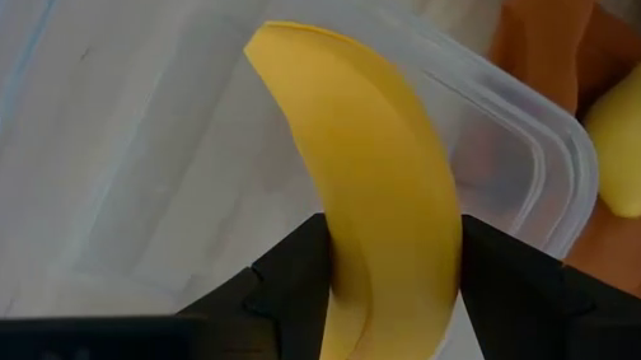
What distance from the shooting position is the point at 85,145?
16.9 cm

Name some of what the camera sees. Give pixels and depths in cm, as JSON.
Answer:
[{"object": "yellow banana", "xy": [354, 150], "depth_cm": 8.3}]

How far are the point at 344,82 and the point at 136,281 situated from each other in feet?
0.482

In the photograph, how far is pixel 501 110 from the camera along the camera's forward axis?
0.381 feet

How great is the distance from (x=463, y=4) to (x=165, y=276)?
0.553 feet

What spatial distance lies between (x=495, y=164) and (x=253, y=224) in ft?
0.351

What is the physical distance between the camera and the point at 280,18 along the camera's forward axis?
15.8cm

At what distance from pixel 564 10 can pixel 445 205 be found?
84 mm

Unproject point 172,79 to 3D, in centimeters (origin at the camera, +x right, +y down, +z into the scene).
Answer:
(-5.6, -3.9, 16.2)

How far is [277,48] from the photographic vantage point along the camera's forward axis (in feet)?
0.279

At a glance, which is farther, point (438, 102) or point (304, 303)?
point (438, 102)

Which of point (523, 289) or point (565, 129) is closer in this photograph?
point (523, 289)

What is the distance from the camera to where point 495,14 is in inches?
6.31

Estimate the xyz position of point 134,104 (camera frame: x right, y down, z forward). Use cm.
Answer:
(-7.2, -2.9, 16.4)

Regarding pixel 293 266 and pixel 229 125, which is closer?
pixel 293 266

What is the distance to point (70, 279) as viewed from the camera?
0.184m

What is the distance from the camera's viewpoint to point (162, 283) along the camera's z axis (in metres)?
0.185

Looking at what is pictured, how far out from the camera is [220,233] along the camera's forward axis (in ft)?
0.586
